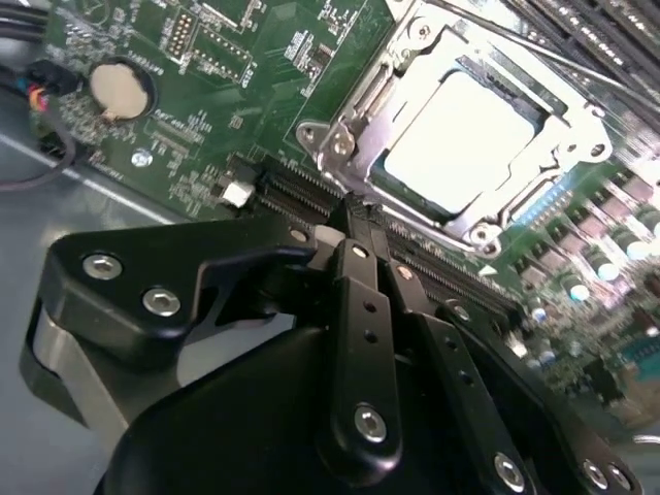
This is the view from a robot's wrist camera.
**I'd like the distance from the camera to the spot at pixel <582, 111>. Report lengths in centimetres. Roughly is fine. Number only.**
14

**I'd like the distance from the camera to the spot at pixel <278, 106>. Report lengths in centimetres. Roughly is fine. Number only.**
15

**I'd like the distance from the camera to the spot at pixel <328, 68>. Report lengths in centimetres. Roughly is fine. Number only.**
14

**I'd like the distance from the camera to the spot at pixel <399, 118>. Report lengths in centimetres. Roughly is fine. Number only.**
14

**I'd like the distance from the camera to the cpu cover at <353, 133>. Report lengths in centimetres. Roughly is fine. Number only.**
15

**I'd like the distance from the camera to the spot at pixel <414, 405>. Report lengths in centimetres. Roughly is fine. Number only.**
8

